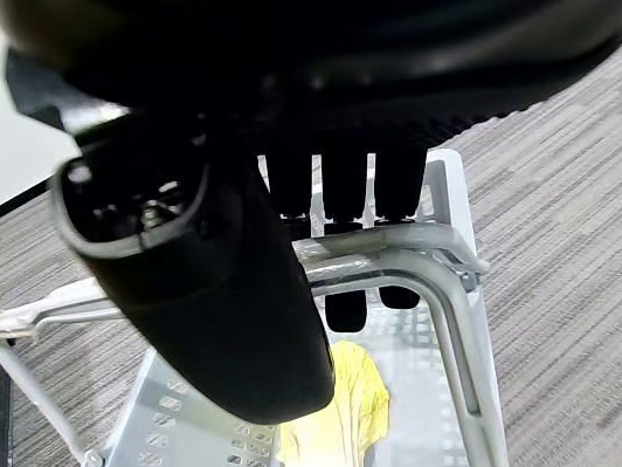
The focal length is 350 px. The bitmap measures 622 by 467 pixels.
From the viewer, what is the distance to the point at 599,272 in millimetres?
627

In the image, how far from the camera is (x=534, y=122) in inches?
39.67

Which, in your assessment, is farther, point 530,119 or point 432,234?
point 530,119

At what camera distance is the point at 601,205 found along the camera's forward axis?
0.732 metres

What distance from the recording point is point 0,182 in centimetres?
146.6

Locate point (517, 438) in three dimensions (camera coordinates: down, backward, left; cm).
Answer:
(29.5, -48.3, -29.7)

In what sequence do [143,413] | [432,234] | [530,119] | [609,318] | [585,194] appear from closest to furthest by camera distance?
[432,234], [143,413], [609,318], [585,194], [530,119]

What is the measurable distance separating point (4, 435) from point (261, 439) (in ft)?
2.720

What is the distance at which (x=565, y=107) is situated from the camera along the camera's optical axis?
3.324 ft

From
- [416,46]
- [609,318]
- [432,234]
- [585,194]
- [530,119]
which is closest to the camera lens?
[416,46]

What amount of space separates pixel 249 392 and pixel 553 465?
581mm

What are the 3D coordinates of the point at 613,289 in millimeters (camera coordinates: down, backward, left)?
(97, -595, -520)

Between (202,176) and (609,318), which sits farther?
(609,318)

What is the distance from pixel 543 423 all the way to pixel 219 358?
0.606 meters

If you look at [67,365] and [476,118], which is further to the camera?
[67,365]

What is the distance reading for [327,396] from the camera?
87mm

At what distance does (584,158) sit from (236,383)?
40.99 inches

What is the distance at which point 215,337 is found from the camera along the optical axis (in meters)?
0.060

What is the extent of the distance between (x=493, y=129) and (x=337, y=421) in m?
0.999

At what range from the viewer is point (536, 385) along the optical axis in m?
0.526

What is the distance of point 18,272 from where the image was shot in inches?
52.86

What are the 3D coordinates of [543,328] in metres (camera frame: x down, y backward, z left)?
(0.161, -0.585, -0.394)
